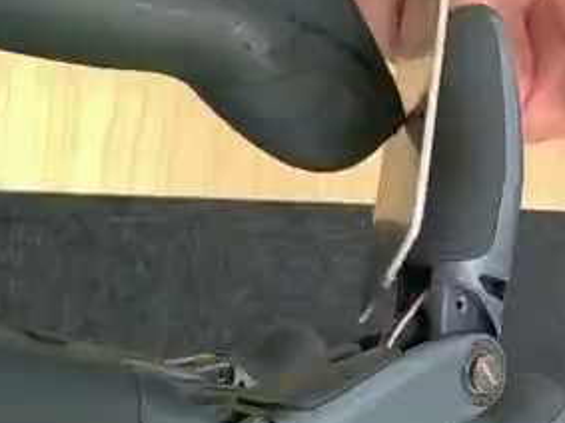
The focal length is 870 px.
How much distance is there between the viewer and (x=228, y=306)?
139.2 cm

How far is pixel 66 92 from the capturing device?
0.391 metres

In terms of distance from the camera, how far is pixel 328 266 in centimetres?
146.7

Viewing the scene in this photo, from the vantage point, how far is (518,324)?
5.778 ft

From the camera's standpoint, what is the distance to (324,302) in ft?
4.893

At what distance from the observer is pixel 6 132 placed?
0.383m
